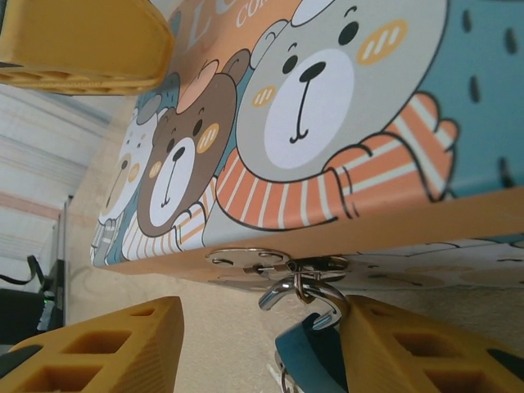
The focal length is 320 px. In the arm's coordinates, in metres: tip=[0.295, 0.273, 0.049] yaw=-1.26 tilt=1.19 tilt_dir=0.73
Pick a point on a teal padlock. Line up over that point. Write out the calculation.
Teal padlock: pixel (309, 362)
Going straight down, the gripper lands at: (306, 320)
Error right in the picture ≈ 0.000 m
Error up in the picture ≈ -0.013 m
Picture right, in the arm's axes = (cos(yaw), sin(yaw)) = (cos(-1.26), sin(-1.26)) = (0.306, -0.952)
Picture up, in the arm's axes = (-sin(yaw), cos(yaw)) = (0.952, 0.306)
Move = error right * picture right + error up * picture up = 0.000 * (0.306, -0.952) + (-0.013) * (0.952, 0.306) = (-0.012, -0.004) m
Target = tip + move = (0.295, 0.273) + (-0.012, -0.004) = (0.283, 0.269) m
Distance to move = sqrt((-0.012)^2 + (-0.004)^2) = 0.013 m
Already lined up (within 0.02 m)? 0.013 < 0.02, so yes
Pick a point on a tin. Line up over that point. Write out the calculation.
Tin: pixel (344, 123)
Going straight down, the gripper lands at: (306, 320)
Error right in the picture ≈ 0.054 m
Error up in the picture ≈ 0.013 m
Picture right, in the arm's axes = (cos(yaw), sin(yaw)) = (cos(-1.26), sin(-1.26)) = (0.306, -0.952)
Picture up, in the arm's axes = (-sin(yaw), cos(yaw)) = (0.952, 0.306)
Move = error right * picture right + error up * picture up = 0.054 * (0.306, -0.952) + 0.013 * (0.952, 0.306) = (0.029, -0.047) m
Target = tip + move = (0.295, 0.273) + (0.029, -0.047) = (0.324, 0.226) m
Distance to move = sqrt(0.029^2 + (-0.047)^2) = 0.055 m
Already lined up (within 0.02 m)? 0.055 >= 0.02, so no
